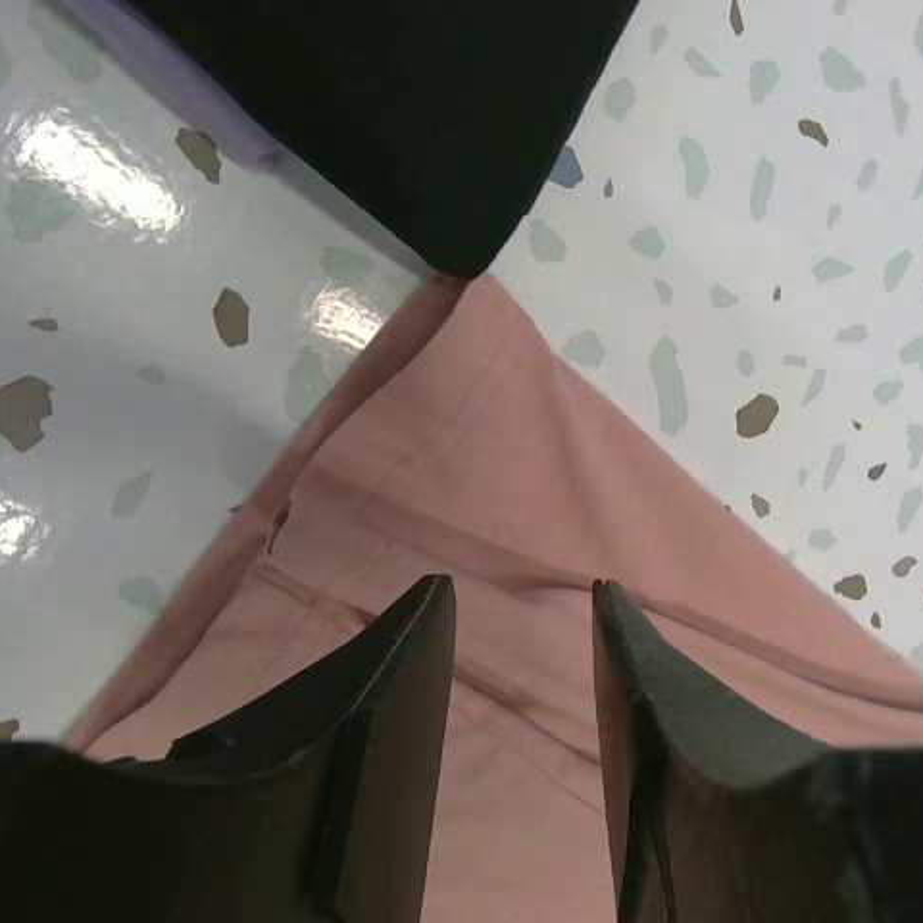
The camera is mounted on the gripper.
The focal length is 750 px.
How far forward is the pink cloth at (462, 456), measured from the fingertips along where the gripper points? Roughly is fine. -> Roughly 6 centimeters
which way to nudge the arm for the pink cloth at (462, 456), left or right -> Left
